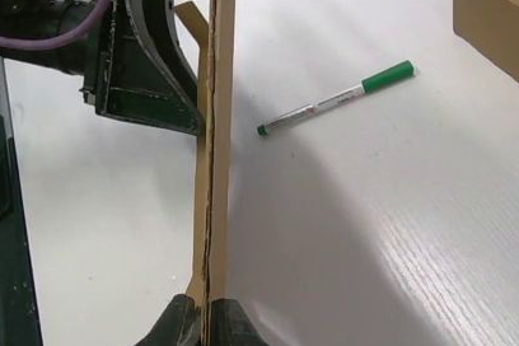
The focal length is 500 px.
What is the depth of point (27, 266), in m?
0.553
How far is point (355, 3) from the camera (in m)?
0.480
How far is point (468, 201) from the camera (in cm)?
35.1
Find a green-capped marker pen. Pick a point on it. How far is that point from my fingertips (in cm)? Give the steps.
Where the fingertips would meet: at (205, 309), depth ≈ 14.9 cm
Green-capped marker pen: at (402, 71), depth ≈ 41.4 cm
Ahead = object depth − fingertip depth = 41.4 − 14.9 = 26.5 cm
Right of the fingertips ≈ 15.9 cm
Down from the fingertips ≈ -16.4 cm
Total distance = √(ahead² + right² + down²) = √(26.5² + 15.9² + (-16.4)²) = 35.0 cm
